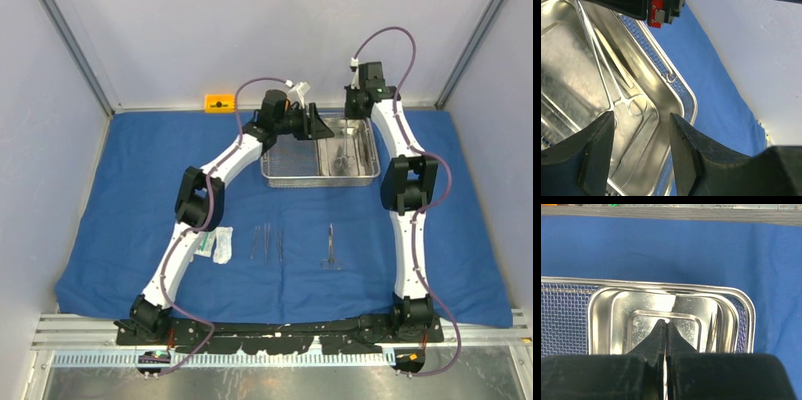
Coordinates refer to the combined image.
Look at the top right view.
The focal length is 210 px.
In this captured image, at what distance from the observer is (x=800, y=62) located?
0.570 m

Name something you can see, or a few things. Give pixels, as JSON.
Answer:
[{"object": "ring-handled instrument", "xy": [625, 97]}]

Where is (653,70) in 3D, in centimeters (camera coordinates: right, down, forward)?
(-2.6, -3.8, 29.3)

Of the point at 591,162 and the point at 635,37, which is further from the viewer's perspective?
the point at 635,37

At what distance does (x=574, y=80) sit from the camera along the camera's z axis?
236 mm

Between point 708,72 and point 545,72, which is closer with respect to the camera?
point 545,72

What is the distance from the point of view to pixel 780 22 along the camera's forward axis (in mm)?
517

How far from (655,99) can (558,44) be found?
0.161m

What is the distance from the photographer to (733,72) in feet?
2.113

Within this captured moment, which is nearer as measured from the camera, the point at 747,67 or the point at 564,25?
the point at 564,25

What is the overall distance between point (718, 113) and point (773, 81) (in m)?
0.228

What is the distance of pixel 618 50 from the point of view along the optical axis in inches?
11.12

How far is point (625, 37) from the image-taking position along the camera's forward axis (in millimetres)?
266

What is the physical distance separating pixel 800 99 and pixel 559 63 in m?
0.646

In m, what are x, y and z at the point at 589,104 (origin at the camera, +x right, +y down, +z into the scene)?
(-0.098, 0.008, 0.245)

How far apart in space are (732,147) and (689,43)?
0.872 ft

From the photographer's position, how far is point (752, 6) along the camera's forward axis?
0.508 metres

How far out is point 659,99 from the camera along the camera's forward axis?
0.331 metres
